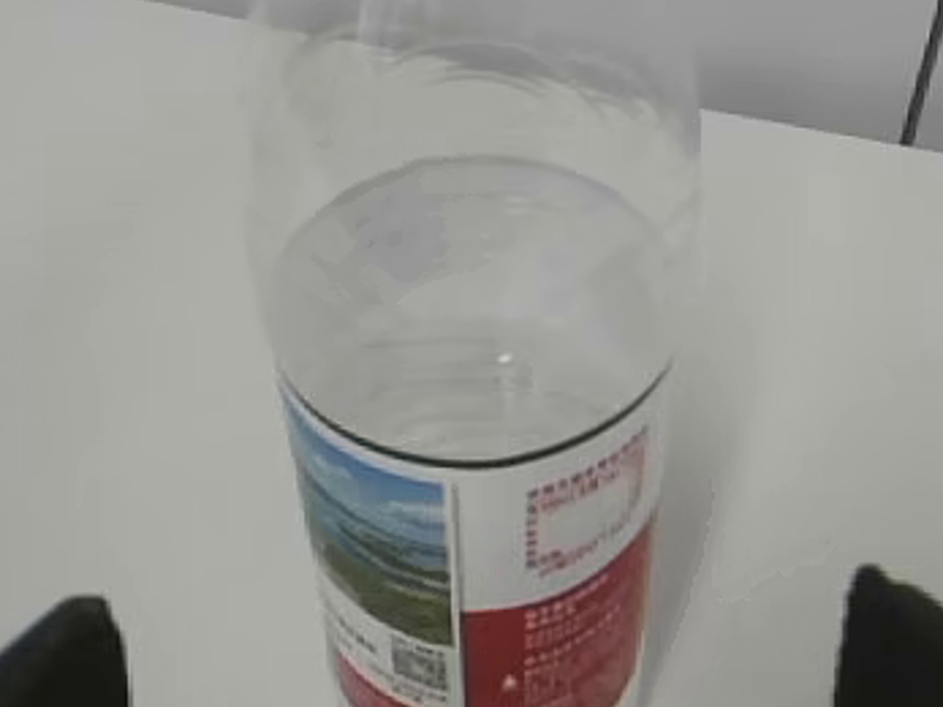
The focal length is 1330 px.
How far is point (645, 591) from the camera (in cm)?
24.0
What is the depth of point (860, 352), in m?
0.36
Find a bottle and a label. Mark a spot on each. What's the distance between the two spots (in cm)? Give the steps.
Bottle: at (493, 496), depth ≈ 18.5 cm
Label: at (479, 585), depth ≈ 20.0 cm
Difference across the image ≈ 1.5 cm
Depth difference = 20.0 − 18.5 = 1.5 cm
Distance = √(difference across the image² + depth difference²) = √(1.5² + 1.5²) = 2.1 cm
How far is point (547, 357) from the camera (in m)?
0.18
